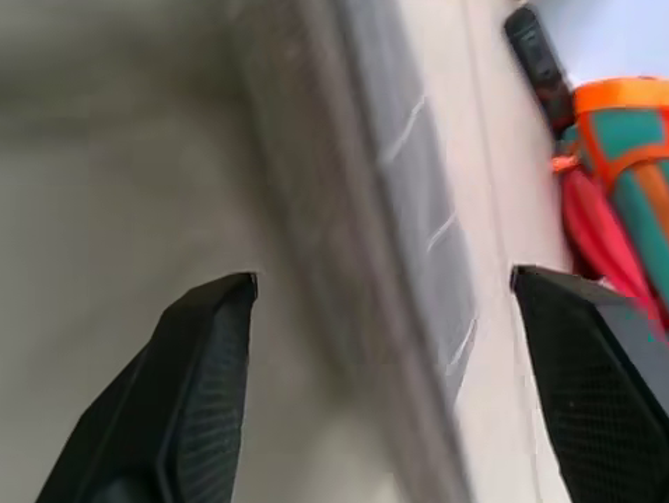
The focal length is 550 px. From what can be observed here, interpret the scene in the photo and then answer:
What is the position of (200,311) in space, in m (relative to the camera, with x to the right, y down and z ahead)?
(-0.019, 0.009, 0.080)

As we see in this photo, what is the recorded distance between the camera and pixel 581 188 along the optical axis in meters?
0.405

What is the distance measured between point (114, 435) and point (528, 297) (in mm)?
70

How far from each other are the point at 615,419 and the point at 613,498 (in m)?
0.010

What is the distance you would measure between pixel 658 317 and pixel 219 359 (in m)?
0.404

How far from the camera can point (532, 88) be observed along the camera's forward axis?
491 mm

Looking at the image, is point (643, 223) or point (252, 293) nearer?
point (252, 293)

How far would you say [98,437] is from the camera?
6.1 cm

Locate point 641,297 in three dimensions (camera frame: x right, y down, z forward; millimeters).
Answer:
(217, 33, 383)

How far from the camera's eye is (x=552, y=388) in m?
0.086

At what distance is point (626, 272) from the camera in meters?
0.377

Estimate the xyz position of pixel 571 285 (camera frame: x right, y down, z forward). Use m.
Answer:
(0.037, 0.005, 0.086)

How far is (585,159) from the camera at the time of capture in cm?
43.7

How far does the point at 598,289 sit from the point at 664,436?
1.18 inches

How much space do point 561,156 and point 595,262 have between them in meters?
0.111

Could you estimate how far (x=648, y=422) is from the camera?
59 mm

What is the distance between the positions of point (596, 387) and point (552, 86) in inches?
18.78

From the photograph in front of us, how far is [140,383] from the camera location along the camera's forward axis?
67 mm

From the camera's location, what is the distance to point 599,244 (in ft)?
1.264
